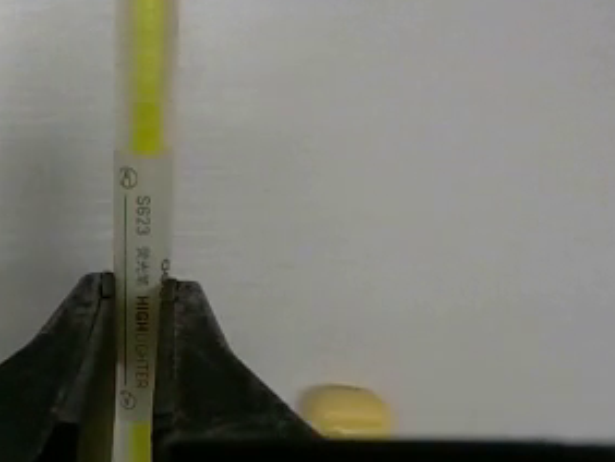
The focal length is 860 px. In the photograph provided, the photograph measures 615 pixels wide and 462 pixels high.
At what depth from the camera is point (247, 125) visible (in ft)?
0.72

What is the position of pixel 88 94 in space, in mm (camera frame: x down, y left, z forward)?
(-33, 54, 204)

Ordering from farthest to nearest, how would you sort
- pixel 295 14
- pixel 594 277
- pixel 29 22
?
pixel 594 277, pixel 295 14, pixel 29 22

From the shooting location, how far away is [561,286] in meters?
0.26

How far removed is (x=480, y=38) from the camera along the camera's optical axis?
23.8 centimetres

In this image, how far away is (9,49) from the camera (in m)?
0.20

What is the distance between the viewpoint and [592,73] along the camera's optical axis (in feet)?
0.83

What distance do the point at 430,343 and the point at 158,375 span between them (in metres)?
0.17

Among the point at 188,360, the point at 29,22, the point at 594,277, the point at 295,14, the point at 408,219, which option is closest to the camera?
the point at 188,360

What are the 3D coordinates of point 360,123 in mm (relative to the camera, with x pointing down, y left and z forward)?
(-29, -14, 231)

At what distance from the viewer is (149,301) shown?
0.447 ft

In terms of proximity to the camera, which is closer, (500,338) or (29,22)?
(29,22)

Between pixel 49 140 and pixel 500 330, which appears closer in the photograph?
pixel 49 140

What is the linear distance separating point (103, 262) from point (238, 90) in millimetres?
56

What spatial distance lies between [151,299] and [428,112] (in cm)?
12.4

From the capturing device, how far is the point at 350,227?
23.6 cm

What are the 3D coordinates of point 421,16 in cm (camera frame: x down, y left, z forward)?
(-5.7, -2.9, 23.1)

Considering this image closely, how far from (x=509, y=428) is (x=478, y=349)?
0.03 metres

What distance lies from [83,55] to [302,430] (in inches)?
5.58

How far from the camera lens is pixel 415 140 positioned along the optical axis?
23.8 cm

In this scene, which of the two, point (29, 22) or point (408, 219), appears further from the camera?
point (408, 219)

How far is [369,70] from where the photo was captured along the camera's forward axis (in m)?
0.23
